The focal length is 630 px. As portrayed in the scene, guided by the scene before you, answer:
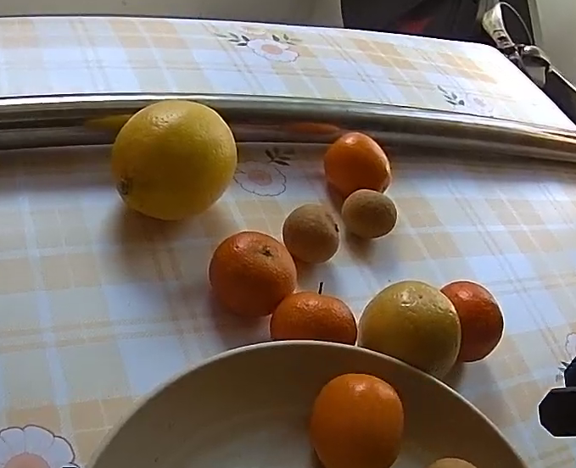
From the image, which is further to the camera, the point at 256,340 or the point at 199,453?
the point at 256,340

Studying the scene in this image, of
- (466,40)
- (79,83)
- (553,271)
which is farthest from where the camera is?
(466,40)

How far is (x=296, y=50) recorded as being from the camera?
1.626 feet

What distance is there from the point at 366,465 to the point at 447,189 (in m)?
0.24

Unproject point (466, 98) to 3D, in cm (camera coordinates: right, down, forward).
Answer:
(15.9, -12.1, 53.6)

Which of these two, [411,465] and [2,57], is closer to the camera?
[411,465]

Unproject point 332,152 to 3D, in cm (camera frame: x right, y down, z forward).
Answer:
(2.6, -4.6, 35.7)

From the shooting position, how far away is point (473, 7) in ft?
3.79

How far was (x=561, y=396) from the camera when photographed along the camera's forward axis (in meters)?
0.23

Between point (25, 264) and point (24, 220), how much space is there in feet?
0.09

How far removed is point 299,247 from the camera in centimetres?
30.9

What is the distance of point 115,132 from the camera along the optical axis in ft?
1.05

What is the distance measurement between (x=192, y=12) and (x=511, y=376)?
141.7 cm

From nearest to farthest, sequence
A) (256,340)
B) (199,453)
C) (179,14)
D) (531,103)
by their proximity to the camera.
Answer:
(199,453) → (256,340) → (531,103) → (179,14)

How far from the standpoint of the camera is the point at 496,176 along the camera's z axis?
454 millimetres

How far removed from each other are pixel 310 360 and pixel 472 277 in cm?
15.4

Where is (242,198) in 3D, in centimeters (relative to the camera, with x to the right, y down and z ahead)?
(-2.4, -1.9, 33.9)

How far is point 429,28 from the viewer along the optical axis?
4.151 ft

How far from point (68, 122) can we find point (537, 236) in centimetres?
31.1

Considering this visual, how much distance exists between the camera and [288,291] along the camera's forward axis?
273mm

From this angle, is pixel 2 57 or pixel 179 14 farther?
pixel 179 14

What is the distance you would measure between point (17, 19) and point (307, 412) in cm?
34.9

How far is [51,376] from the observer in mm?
227
